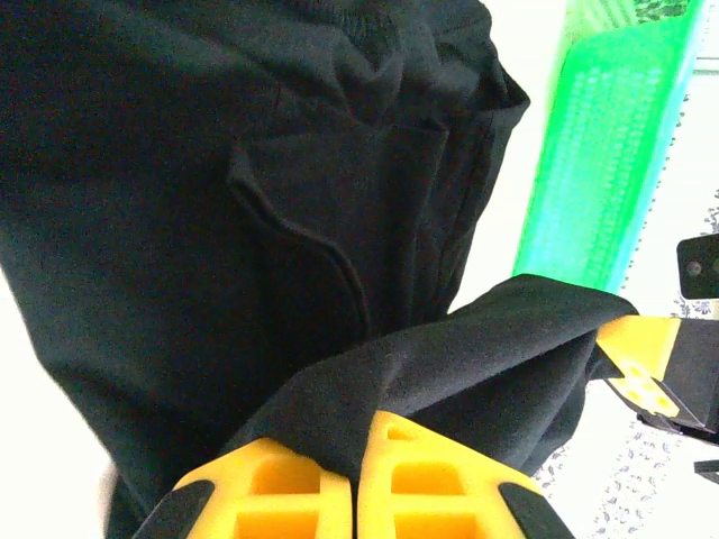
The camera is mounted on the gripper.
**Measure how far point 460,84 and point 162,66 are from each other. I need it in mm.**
approx. 195 mm

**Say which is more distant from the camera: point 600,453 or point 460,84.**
point 600,453

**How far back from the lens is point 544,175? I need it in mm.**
approx. 446 mm

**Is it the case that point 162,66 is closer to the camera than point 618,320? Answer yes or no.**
yes

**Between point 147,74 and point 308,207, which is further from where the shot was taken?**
point 308,207

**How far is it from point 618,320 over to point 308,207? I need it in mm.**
approx. 182 mm

